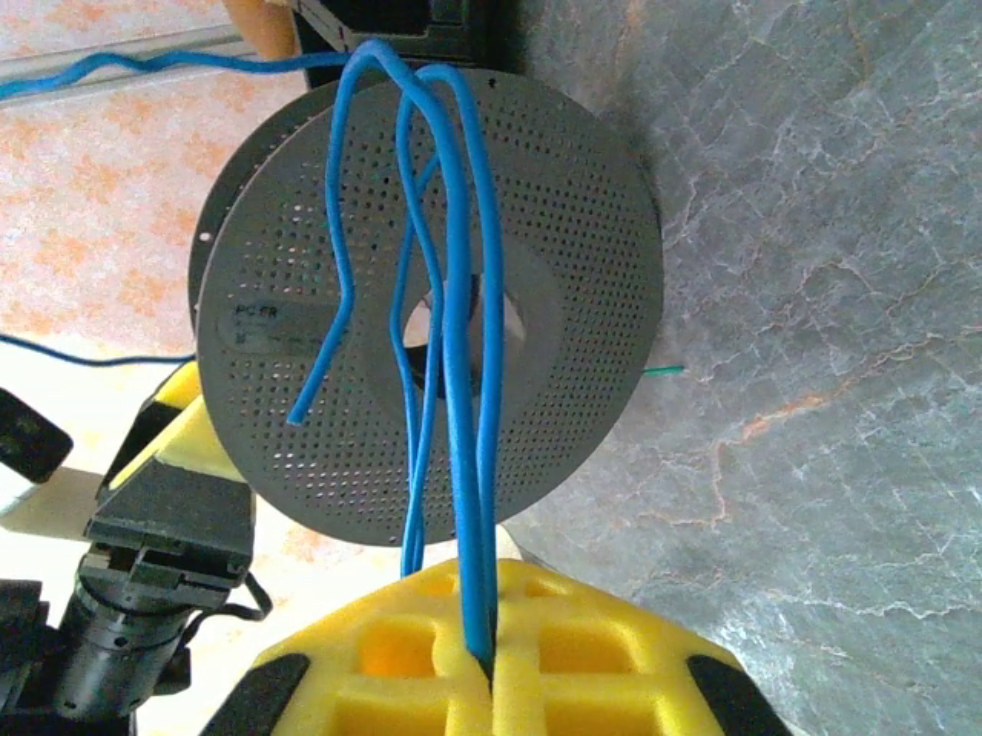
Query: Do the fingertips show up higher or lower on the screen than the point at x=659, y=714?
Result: Higher.
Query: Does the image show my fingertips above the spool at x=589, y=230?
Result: No.
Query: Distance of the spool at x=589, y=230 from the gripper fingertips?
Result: 7.0 inches.
